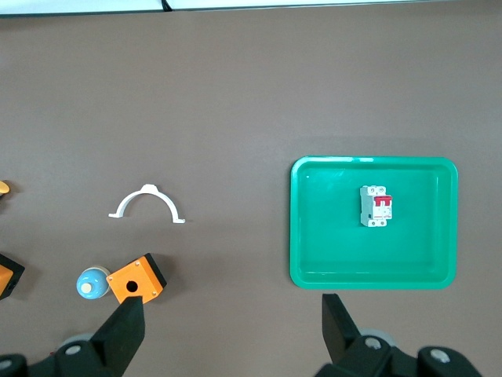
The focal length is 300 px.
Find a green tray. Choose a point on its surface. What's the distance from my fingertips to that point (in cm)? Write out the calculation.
Where the fingertips would meet: pixel (232, 300), depth ≈ 16.4 cm
Green tray: pixel (339, 253), depth ≈ 62.6 cm
Ahead = object depth - fingertip depth = 62.6 - 16.4 = 46.2 cm
Right of the fingertips ≈ 18.9 cm
Down from the fingertips ≈ 7.1 cm
Total distance = sqrt(ahead^2 + right^2 + down^2) = sqrt(46.2^2 + 18.9^2 + 7.1^2) = 50.4 cm
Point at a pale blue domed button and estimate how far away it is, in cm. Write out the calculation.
Position in the image: (92, 287)
Edge pixels: (92, 267), (92, 298)
Size in the image = 298 - 267 = 31 px
Real size ≈ 6.0 cm
Depth = focal length * real size / size in the image = 300 * 6.0 / 31 = 58.1 cm
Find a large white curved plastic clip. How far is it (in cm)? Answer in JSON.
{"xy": [149, 188], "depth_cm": 60.8}
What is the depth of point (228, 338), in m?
0.629
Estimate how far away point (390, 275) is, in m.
0.617
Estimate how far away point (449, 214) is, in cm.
59.4
